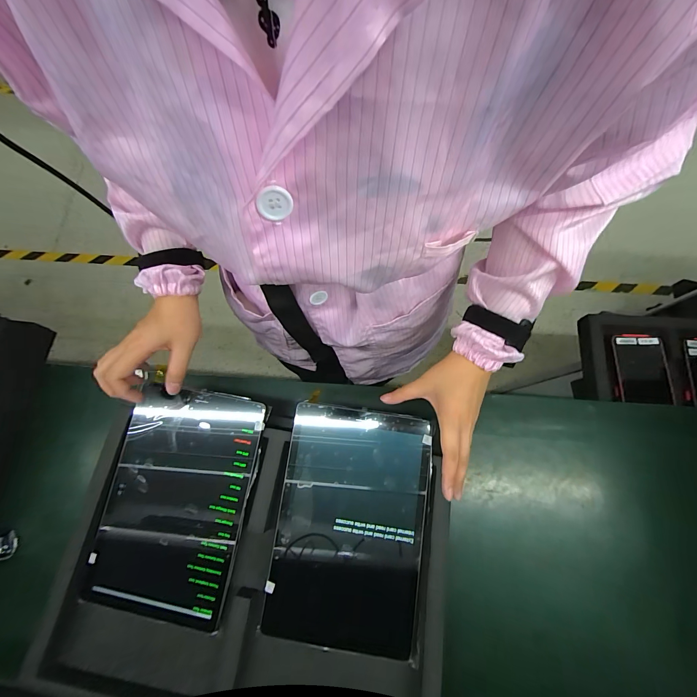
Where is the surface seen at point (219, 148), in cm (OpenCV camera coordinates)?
(-6.4, -9.9, 15.8)

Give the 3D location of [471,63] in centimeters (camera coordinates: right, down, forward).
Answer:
(4.8, -11.2, 12.6)

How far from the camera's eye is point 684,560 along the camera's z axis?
1.370 ft

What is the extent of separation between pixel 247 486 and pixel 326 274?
11.48 inches

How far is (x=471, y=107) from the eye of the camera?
0.449 ft

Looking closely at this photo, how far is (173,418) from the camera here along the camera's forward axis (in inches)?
15.74

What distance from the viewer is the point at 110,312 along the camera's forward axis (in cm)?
130.6

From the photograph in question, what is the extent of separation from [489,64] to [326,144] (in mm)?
72

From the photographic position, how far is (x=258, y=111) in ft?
0.48

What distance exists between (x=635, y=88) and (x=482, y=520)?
1.492 ft

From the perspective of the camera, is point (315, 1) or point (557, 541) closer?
point (315, 1)

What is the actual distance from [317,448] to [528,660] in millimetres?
380

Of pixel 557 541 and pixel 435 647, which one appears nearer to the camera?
pixel 435 647

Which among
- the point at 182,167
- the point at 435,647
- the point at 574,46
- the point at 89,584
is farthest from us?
the point at 89,584

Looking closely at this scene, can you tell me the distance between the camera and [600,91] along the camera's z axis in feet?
0.41

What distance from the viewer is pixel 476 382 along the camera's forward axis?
1.176ft

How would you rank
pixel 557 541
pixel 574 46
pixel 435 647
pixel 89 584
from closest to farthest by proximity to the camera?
pixel 574 46
pixel 435 647
pixel 89 584
pixel 557 541

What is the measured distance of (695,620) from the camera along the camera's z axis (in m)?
0.40

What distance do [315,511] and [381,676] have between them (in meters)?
0.18

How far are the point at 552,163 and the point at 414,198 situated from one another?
69 mm

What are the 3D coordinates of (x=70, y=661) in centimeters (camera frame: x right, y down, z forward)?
(-29.9, 33.7, 34.4)

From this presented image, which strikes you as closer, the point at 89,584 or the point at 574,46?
the point at 574,46

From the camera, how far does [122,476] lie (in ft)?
1.29
